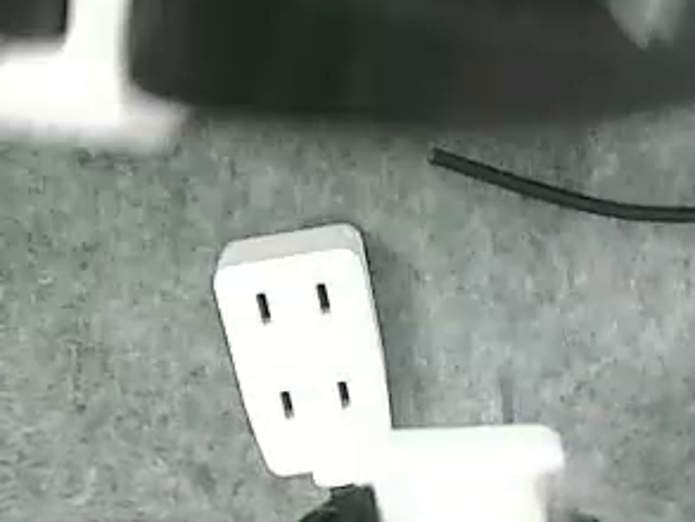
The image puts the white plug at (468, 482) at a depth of 0.122 metres.
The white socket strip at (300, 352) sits 0.221 metres from the camera.
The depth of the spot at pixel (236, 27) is 0.085 metres.
